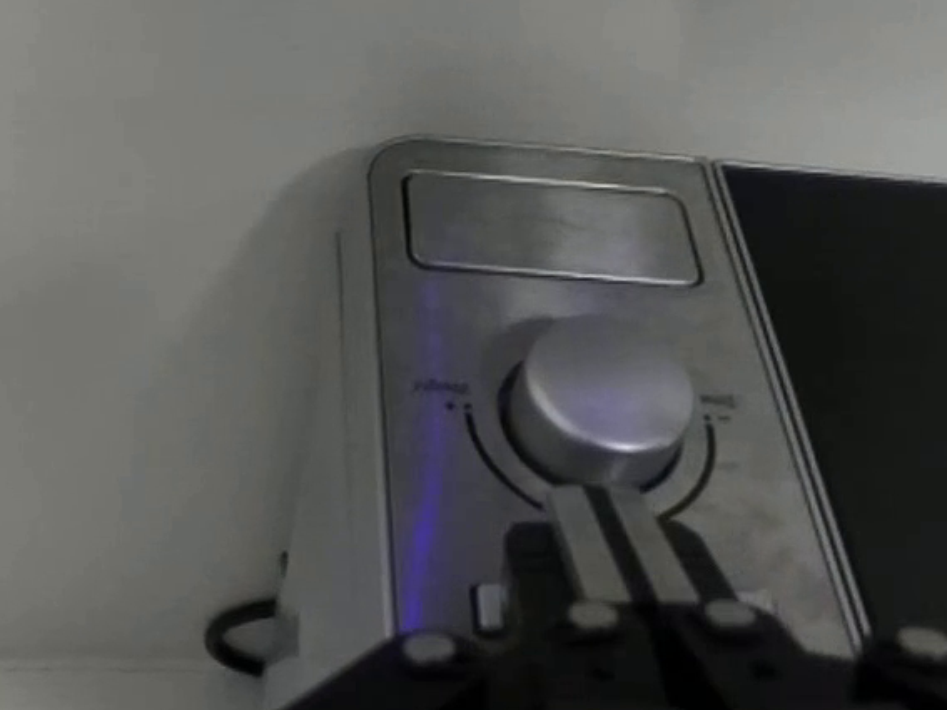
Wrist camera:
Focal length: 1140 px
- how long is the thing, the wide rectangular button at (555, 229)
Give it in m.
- Approx. 0.058 m.
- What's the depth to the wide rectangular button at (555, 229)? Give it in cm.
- Approx. 23.1 cm.
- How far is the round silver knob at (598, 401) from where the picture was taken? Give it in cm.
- Approx. 19.1 cm.
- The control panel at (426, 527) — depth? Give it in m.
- Approx. 0.185 m.
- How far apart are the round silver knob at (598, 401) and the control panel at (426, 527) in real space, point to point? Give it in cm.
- Approx. 3.6 cm.
